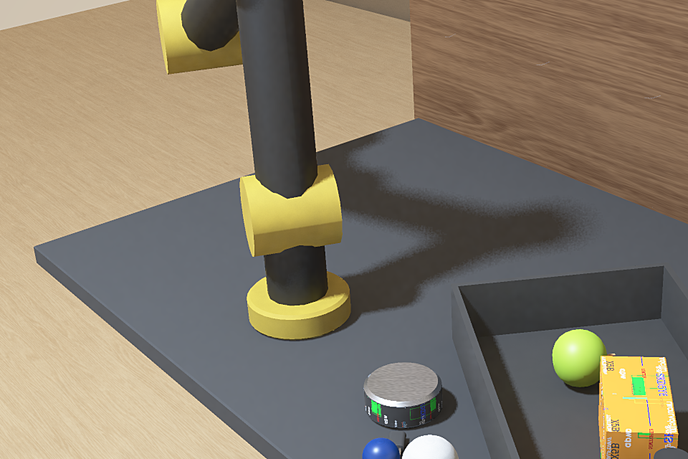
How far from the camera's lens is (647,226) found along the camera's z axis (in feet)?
5.515

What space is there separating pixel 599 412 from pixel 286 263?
1.360ft

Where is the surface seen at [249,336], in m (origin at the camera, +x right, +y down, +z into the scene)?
(-0.117, 0.131, 1.483)

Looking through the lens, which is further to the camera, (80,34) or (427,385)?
(80,34)

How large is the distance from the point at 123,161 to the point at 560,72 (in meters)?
2.317

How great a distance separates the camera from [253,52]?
4.418 ft

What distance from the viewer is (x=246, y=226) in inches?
57.86

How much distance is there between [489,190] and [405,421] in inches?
24.60

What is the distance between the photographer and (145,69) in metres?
4.717

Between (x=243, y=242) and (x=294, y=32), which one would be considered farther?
(x=243, y=242)

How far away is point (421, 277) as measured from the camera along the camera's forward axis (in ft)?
5.218

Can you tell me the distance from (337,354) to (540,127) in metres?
0.617

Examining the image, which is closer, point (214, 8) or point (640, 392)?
point (640, 392)

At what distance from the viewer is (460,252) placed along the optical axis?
5.407 ft

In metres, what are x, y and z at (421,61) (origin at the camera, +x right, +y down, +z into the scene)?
(0.133, -0.288, 2.061)

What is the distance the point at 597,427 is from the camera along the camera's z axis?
1263mm

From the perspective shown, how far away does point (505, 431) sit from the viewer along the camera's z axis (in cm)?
114.6

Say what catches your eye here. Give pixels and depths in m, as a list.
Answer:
- can [403, 395]: 1.282 m
